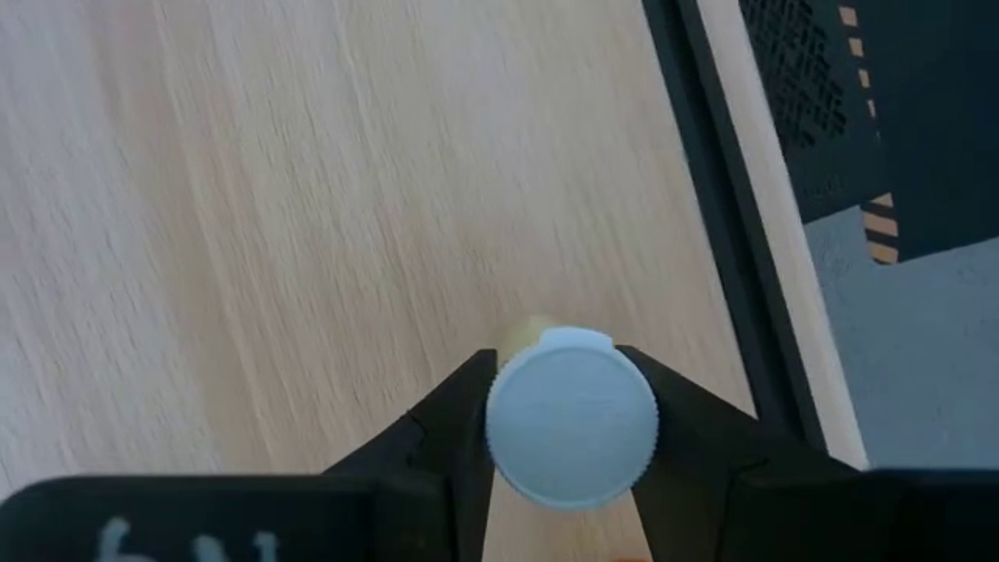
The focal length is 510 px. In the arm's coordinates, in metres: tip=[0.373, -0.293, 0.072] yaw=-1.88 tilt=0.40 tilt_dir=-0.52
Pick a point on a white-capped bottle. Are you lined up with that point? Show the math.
White-capped bottle: at (573, 420)
Going straight down, the gripper lands at: (554, 369)
Offset right in the picture ≈ -0.003 m
Offset up in the picture ≈ -0.004 m
Picture right, in the arm's axes = (cos(yaw), sin(yaw)) = (cos(-1.88), sin(-1.88)) = (-0.304, -0.953)
Picture up, in the arm's axes = (-sin(yaw), cos(yaw)) = (0.953, -0.304)
Move = offset right × picture right + offset up × picture up = -0.003 × (-0.304, -0.953) + (-0.004) × (0.953, -0.304) = (-0.003, 0.004) m
Target = tip + move = (0.373, -0.293) + (-0.003, 0.004) = (0.370, -0.289) m
Distance to move = √((-0.003)² + 0.004²) = 0.005 m
Lined up (within 0.02 m)? 0.005 < 0.02, so yes
